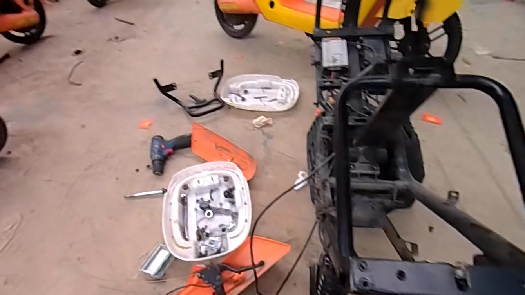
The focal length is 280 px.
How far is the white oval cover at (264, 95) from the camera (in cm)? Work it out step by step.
Opposite edges: (220, 90), (299, 95)
True size ≈ 40.1 cm
Size in pixels = √((299 - 220)² + (95 - 90)²) = 79 px
Distance = focal length × true size / size in pixels = 280 × 40.1 / 79 = 142.1 cm
